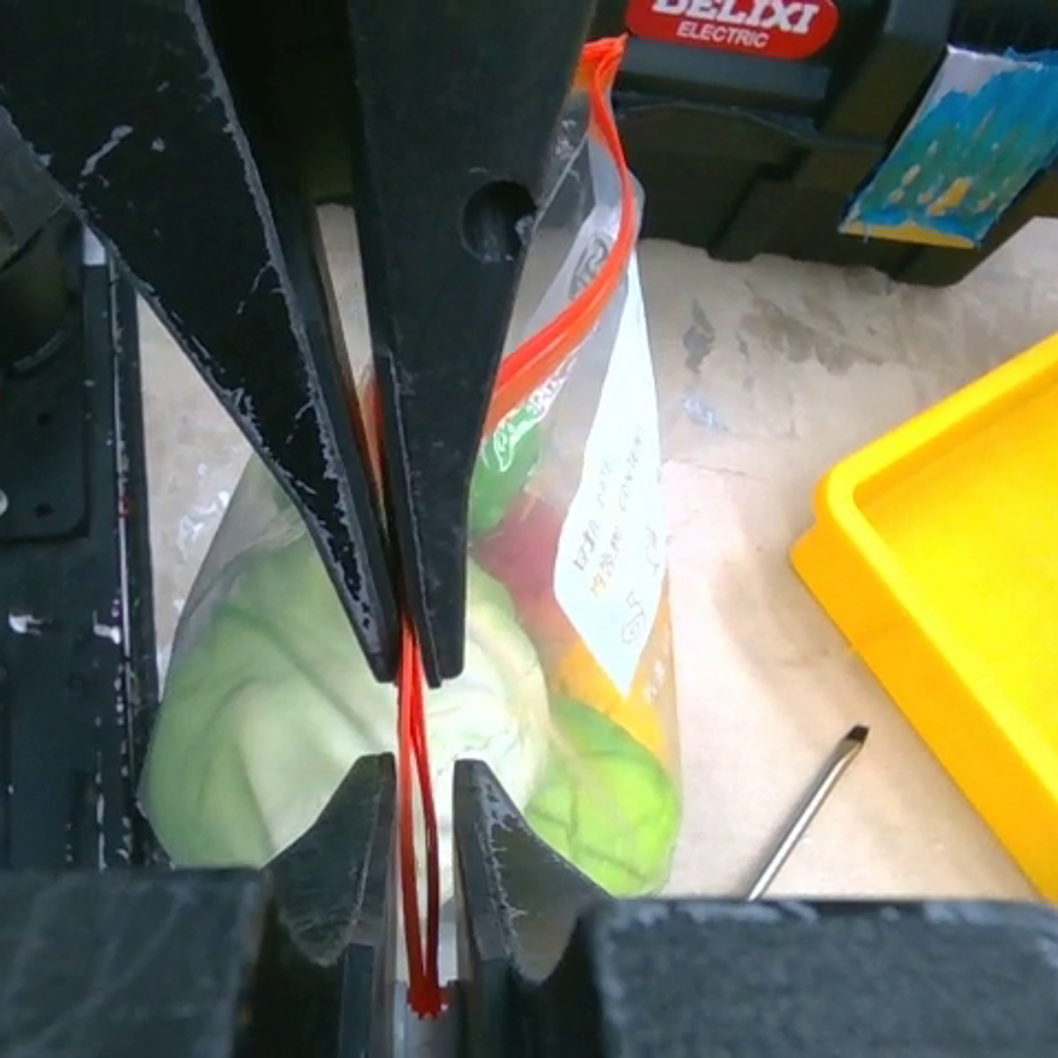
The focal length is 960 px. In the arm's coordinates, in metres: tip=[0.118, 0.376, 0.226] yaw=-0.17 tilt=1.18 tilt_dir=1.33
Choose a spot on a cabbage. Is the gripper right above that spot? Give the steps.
Cabbage: at (274, 699)
Where the gripper would land: (334, 896)
Gap right in the image ≈ -0.024 m
Gap up in the image ≈ 0.023 m
Image right, in the arm's axes = (cos(yaw), sin(yaw)) = (cos(-0.17), sin(-0.17)) = (0.986, -0.169)
Image up, in the arm's axes = (-sin(yaw), cos(yaw)) = (0.169, 0.986)
Move = gap right * image right + gap up * image up = -0.024 * (0.986, -0.169) + 0.023 * (0.169, 0.986) = (-0.020, 0.027) m
Goal = tip + move = (0.118, 0.376) + (-0.020, 0.027) = (0.098, 0.403) m
Length of the move = sqrt((-0.020)^2 + 0.027^2) = 0.034 m
Lined up (within 0.02 m)? 0.034 >= 0.02, so no
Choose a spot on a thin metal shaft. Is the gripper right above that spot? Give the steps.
Thin metal shaft: at (845, 750)
Where the gripper would land: (334, 896)
Gap right in the image ≈ 0.205 m
Gap up in the image ≈ 0.055 m
Image right, in the arm's axes = (cos(yaw), sin(yaw)) = (cos(-0.17), sin(-0.17)) = (0.986, -0.169)
Image up, in the arm's axes = (-sin(yaw), cos(yaw)) = (0.169, 0.986)
Move = gap right * image right + gap up * image up = 0.205 * (0.986, -0.169) + 0.055 * (0.169, 0.986) = (0.211, 0.020) m
Goal = tip + move = (0.118, 0.376) + (0.211, 0.020) = (0.329, 0.396) m
Length of the move = sqrt(0.211^2 + 0.020^2) = 0.212 m
Lined up (within 0.02 m)? 0.212 >= 0.02, so no
